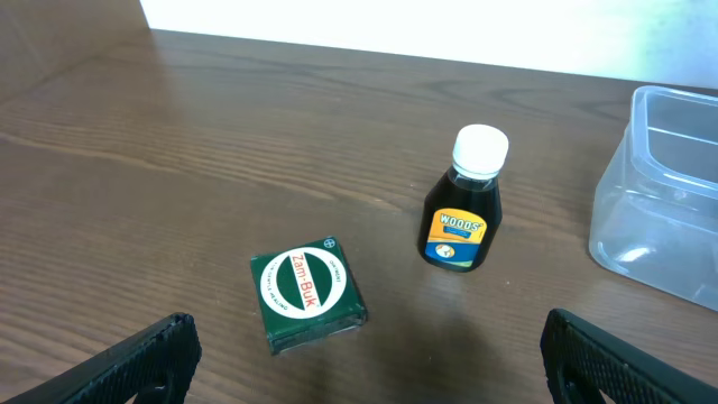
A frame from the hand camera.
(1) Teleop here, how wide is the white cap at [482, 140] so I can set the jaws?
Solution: 2.9 centimeters
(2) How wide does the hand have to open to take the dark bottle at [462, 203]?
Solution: 4.5 centimeters
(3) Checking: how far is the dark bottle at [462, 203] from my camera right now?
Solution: 23.6 centimeters
